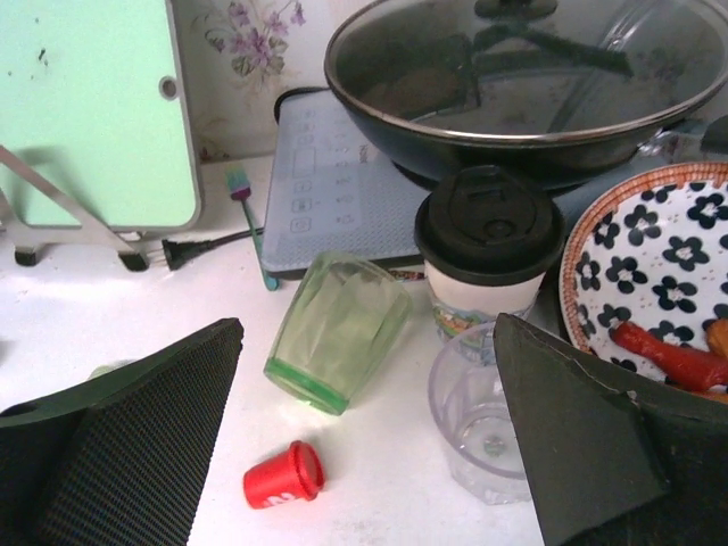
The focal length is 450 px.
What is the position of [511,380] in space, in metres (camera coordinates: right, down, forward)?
(0.043, 0.031, 0.132)

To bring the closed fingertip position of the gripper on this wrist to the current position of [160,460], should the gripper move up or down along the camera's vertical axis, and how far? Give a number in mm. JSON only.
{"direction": "down", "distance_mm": 22}

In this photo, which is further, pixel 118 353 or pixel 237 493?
pixel 118 353

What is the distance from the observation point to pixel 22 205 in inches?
16.43

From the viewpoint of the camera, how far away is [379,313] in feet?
0.973

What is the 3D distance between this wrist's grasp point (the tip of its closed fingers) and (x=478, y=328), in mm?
128

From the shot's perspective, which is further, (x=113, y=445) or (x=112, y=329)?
(x=112, y=329)

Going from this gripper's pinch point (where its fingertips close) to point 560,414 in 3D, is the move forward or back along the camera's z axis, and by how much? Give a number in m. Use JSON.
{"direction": "back", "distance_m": 0.050}

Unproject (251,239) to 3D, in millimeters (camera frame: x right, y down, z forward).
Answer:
(-116, -37, 450)

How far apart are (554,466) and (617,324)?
228 millimetres

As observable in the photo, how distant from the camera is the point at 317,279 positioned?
1.002 ft

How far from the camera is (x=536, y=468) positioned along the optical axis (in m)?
0.114

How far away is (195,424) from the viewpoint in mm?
114

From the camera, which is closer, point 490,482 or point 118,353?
point 490,482

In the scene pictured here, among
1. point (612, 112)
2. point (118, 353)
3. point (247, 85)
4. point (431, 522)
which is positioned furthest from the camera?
point (247, 85)

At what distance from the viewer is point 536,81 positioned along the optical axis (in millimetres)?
385

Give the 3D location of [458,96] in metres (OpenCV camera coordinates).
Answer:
(0.084, -0.164, 0.407)

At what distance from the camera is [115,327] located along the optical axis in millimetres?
397

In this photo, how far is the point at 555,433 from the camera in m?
0.102

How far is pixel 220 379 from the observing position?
0.133 meters

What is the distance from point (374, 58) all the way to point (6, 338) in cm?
42.7

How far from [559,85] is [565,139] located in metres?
0.148

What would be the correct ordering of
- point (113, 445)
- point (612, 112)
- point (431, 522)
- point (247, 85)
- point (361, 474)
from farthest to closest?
point (247, 85), point (612, 112), point (361, 474), point (431, 522), point (113, 445)

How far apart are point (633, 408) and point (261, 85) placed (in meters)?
0.546

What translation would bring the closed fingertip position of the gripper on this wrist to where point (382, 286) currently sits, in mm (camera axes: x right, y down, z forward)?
(16, -11, 150)

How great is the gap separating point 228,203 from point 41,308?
206 millimetres

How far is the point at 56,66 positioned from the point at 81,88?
2.7 centimetres
